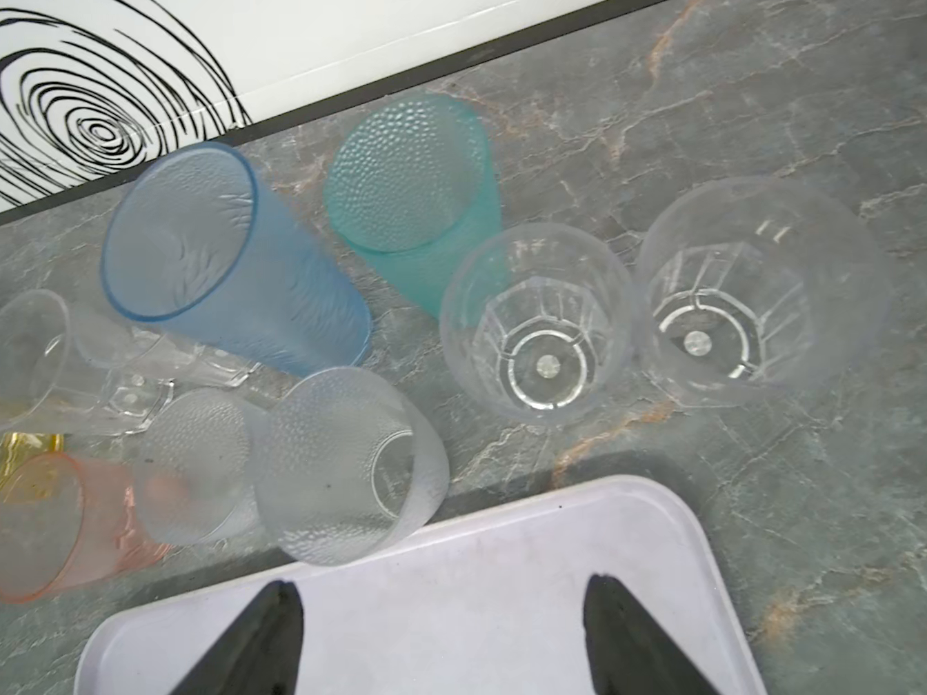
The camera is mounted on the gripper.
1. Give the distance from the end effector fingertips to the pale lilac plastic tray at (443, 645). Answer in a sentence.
Measured at the fingertips, my distance to the pale lilac plastic tray at (443, 645) is 18.7 cm.
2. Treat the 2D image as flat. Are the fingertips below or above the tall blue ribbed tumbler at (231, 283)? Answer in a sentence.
The fingertips appear below the tall blue ribbed tumbler at (231, 283) in the 2D image.
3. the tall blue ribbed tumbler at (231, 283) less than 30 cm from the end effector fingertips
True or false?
True.
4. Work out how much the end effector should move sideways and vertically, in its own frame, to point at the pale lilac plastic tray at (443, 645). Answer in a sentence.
To center the pale lilac plastic tray at (443, 645) on the tool axis, the gripper moves 0.4 cm to the right and 16.3 cm down.
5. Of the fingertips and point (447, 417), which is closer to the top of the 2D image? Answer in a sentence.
Point (447, 417) is nearer the top of the 2D image than the fingertips.
